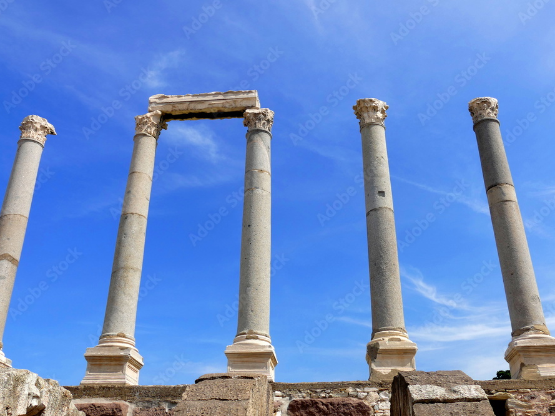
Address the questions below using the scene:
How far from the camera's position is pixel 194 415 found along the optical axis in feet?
27.4

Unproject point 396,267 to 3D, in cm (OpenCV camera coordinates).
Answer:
(367, 183, 1758)

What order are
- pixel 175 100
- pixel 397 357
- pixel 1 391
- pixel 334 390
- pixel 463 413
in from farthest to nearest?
pixel 175 100 > pixel 397 357 > pixel 334 390 > pixel 463 413 > pixel 1 391

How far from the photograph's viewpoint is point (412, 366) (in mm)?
15965

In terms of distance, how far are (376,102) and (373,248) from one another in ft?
19.4

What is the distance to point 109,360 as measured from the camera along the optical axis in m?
16.7

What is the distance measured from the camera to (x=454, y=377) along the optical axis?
30.6ft

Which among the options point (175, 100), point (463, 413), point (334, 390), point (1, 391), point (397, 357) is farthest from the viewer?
point (175, 100)

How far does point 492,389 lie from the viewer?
12418 millimetres

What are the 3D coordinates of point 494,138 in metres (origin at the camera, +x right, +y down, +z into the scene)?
(7.51, -2.40, 19.65)

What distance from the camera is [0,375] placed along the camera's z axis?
700 cm

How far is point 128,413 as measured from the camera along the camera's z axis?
13.0m

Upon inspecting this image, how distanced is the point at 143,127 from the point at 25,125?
16.3ft

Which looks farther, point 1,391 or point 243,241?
point 243,241

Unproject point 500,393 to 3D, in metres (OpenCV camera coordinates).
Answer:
(4.89, 4.06, 12.41)

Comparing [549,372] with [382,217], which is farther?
[382,217]

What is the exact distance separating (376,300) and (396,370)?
8.12 feet

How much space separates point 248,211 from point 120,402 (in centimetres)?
775

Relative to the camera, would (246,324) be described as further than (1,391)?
Yes

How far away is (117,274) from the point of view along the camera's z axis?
18315 mm

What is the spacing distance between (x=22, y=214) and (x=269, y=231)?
9126 mm

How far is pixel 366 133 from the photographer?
20.5 metres

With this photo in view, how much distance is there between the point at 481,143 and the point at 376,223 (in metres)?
5.07
